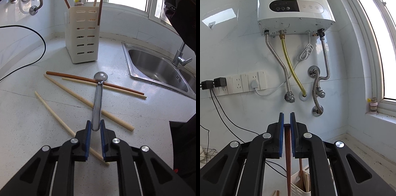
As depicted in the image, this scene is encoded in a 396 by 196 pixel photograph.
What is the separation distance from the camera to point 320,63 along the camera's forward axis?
527 millimetres

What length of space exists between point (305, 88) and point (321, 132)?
0.278m

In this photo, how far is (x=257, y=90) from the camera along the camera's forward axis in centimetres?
47.0

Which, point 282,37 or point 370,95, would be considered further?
point 370,95

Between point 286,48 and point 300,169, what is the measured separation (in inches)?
20.06

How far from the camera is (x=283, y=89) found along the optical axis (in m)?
0.502

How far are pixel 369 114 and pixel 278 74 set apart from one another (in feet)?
1.659

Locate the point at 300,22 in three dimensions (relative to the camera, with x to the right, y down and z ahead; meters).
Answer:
(0.018, -0.314, 0.358)

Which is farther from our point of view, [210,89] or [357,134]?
[357,134]

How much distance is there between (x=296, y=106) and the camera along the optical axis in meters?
0.530

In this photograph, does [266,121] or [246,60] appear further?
[266,121]

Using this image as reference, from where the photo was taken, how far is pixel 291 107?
0.525 m

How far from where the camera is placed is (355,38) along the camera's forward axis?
41.8 cm

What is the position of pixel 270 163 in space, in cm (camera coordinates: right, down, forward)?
(-13.7, 36.4, 47.2)

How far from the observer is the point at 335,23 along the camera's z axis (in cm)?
51.8

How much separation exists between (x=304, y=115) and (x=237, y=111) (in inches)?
13.82

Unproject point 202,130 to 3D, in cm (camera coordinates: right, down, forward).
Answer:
(-57.8, 22.3, 42.1)

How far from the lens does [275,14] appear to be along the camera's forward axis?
289mm

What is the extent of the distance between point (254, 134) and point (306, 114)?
30.2 cm

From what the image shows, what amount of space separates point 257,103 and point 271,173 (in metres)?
0.368

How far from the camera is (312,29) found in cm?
43.7
